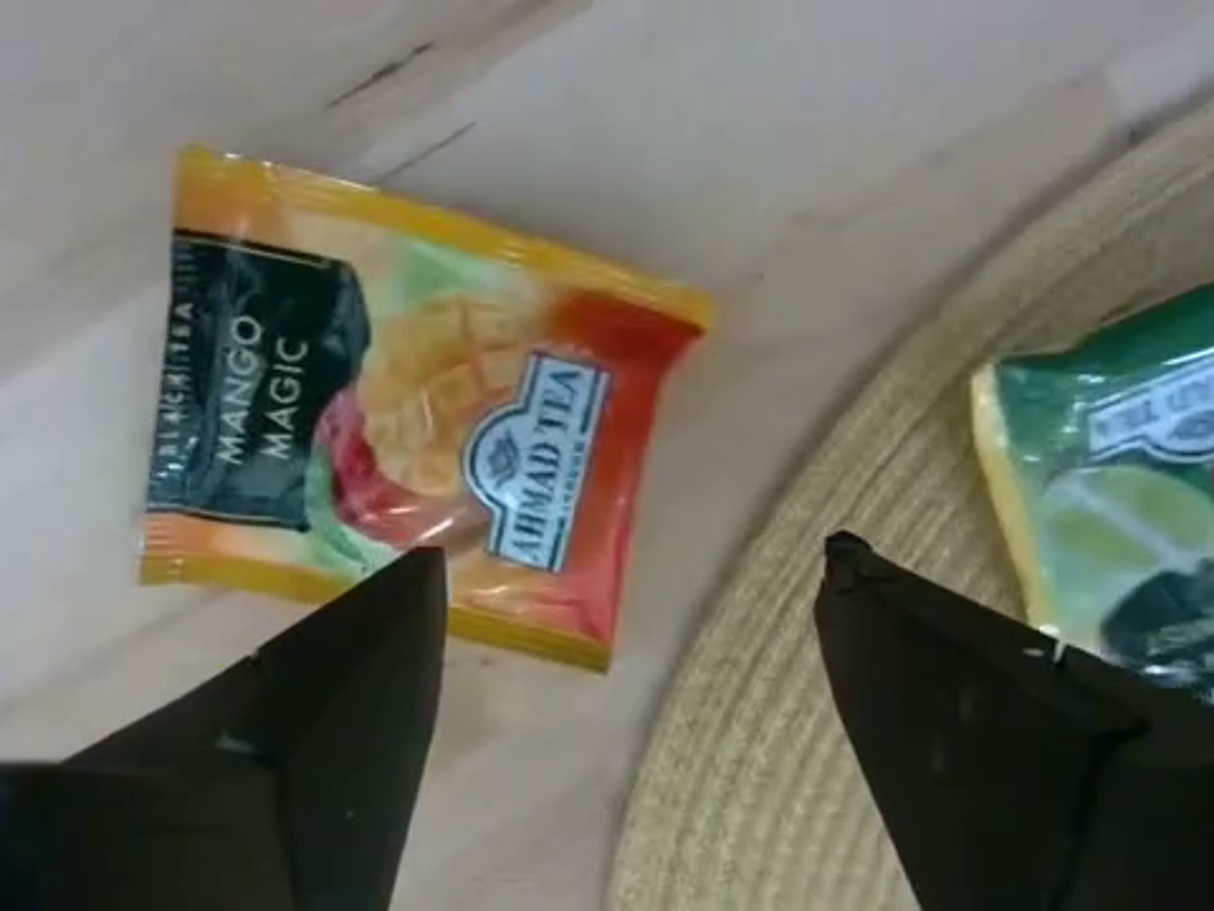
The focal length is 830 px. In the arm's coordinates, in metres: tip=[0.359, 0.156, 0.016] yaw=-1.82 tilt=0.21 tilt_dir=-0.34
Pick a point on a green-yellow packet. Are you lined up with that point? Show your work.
Green-yellow packet: pixel (1182, 494)
Spot straight below the gripper: (633, 543)
Offset right in the image ≈ 0.087 m
Offset up in the image ≈ 0.009 m
Image right, in the arm's axes = (cos(yaw), sin(yaw)) = (cos(-1.82), sin(-1.82)) = (-0.247, -0.969)
Image up, in the arm's axes = (-sin(yaw), cos(yaw)) = (0.969, -0.247)
Move = offset right * image right + offset up * image up = 0.087 * (-0.247, -0.969) + 0.009 * (0.969, -0.247) = (-0.013, -0.087) m
New position = tip + move = (0.359, 0.156) + (-0.013, -0.087) = (0.346, 0.069) m
Length of the move = sqrt((-0.013)^2 + (-0.087)^2) = 0.088 m
Lined up (within 0.02 m)? 0.088 >= 0.02, so no
